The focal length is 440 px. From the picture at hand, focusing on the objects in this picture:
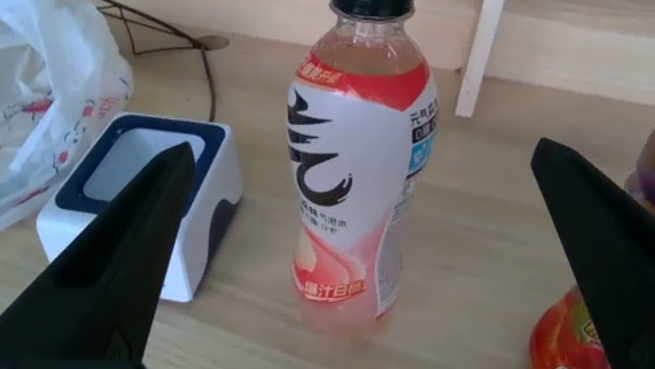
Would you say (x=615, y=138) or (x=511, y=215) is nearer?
(x=511, y=215)

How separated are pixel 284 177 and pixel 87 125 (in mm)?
171

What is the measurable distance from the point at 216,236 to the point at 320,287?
0.348ft

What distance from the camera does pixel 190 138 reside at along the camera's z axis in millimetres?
310

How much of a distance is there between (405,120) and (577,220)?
7.3cm

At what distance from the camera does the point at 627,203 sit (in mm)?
91

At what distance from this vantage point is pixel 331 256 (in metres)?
0.215

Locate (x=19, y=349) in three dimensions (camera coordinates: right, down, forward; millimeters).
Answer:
(-43, 23, 63)

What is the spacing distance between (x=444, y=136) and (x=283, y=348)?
0.264 metres

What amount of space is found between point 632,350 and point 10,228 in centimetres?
38.1

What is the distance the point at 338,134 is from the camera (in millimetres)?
159

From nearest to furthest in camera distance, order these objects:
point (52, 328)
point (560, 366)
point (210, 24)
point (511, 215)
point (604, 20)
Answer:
1. point (52, 328)
2. point (560, 366)
3. point (511, 215)
4. point (604, 20)
5. point (210, 24)

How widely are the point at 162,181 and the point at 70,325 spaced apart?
0.038 meters

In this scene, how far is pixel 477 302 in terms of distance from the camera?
29.4 cm

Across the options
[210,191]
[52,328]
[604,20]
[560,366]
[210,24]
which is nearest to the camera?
[52,328]

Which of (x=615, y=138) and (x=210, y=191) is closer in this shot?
(x=210, y=191)

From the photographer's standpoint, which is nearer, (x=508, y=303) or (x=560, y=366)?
(x=560, y=366)

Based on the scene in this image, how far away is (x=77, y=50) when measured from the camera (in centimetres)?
39.3

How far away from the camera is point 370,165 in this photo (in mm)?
167

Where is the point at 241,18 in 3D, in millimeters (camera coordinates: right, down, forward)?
(-114, -221, 581)

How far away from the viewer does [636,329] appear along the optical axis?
0.267 ft

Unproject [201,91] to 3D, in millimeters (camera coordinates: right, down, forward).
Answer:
(-144, -106, 502)

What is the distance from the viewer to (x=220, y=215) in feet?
1.005
